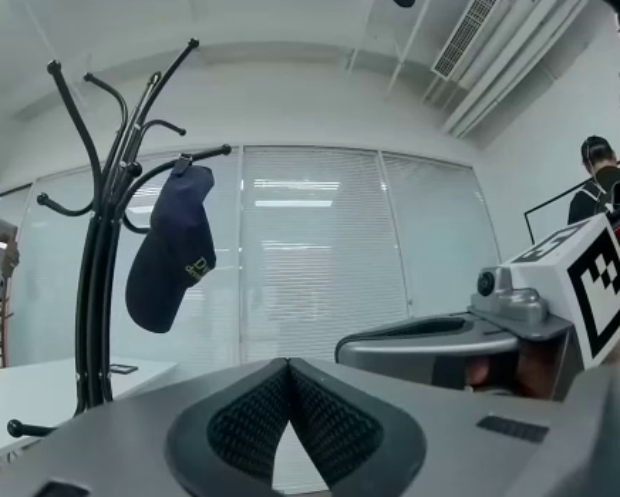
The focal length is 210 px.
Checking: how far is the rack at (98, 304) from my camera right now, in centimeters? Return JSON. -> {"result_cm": 21.5}
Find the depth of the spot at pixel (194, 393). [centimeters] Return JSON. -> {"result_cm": 6.2}
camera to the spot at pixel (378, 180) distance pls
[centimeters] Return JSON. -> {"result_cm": 162.7}
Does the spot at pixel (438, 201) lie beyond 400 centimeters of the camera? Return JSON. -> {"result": false}
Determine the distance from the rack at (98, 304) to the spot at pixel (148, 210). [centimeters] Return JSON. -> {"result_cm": 141.9}
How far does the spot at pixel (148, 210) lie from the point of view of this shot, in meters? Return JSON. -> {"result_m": 1.288}
